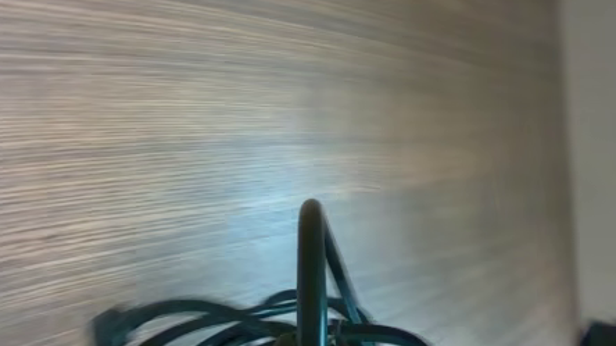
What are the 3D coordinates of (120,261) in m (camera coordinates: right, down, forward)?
(-0.116, 0.055, 0.275)

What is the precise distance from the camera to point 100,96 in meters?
0.28

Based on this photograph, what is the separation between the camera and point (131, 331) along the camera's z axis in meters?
0.28

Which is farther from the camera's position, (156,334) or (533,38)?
(533,38)

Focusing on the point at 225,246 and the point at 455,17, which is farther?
the point at 455,17

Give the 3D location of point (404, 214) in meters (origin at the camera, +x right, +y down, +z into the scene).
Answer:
(0.099, 0.043, 0.457)

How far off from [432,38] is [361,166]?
0.618ft

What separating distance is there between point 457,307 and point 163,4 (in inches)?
16.99

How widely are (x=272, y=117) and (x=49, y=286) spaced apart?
0.19 m

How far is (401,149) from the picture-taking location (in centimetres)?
46.1

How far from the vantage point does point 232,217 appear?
0.33 m

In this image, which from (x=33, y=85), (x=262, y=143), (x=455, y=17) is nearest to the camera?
(x=33, y=85)

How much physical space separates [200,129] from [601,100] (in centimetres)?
68.4

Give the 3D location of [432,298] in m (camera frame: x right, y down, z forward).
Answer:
(0.136, 0.137, 0.482)

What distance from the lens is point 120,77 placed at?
28.4 centimetres

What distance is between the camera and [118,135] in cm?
28.1

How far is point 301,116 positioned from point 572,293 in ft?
2.07

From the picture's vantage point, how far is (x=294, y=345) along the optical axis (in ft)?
0.28

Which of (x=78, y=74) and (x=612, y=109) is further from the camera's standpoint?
(x=612, y=109)

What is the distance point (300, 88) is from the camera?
0.38 m

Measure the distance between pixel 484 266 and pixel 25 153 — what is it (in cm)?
50.4

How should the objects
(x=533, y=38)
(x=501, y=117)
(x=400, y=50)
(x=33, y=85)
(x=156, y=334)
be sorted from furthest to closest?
(x=533, y=38), (x=501, y=117), (x=400, y=50), (x=156, y=334), (x=33, y=85)

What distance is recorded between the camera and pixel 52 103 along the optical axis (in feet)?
0.85
